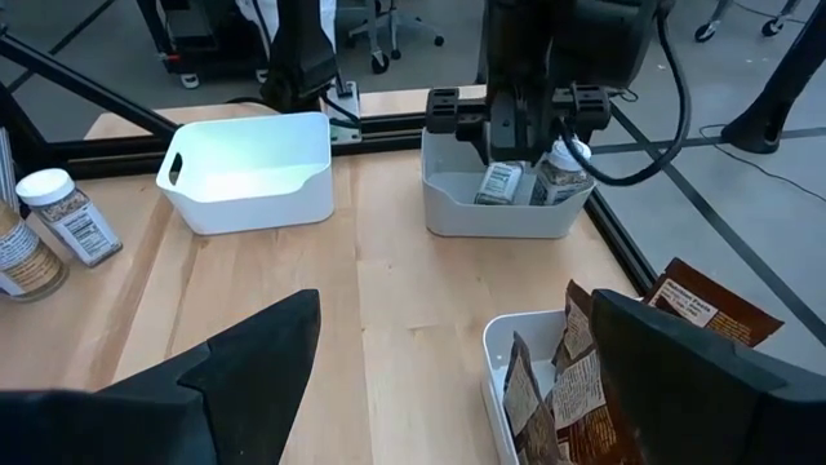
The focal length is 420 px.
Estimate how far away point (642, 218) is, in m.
1.74
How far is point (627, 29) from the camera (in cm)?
29.6
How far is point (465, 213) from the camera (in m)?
0.48
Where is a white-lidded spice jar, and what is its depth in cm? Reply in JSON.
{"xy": [61, 206], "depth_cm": 42.2}
